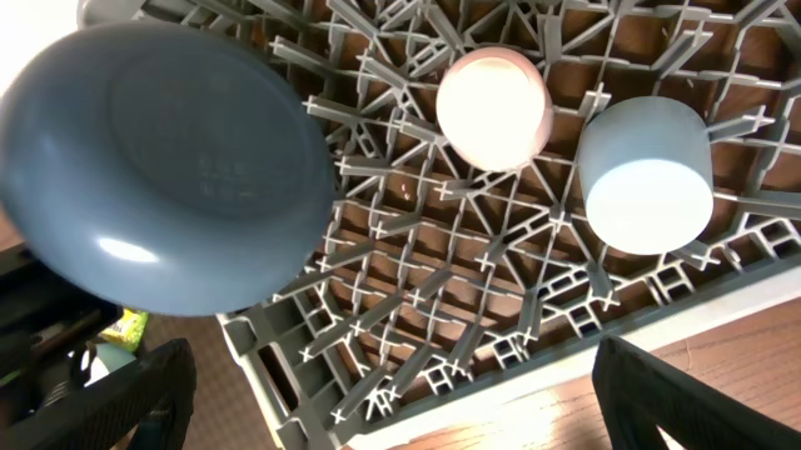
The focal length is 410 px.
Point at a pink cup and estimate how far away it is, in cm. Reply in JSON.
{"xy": [494, 106], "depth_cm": 21.5}
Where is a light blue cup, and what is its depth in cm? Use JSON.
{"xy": [645, 175], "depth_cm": 20.2}
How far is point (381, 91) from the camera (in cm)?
35.9
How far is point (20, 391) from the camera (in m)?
0.19
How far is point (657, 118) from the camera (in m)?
0.23
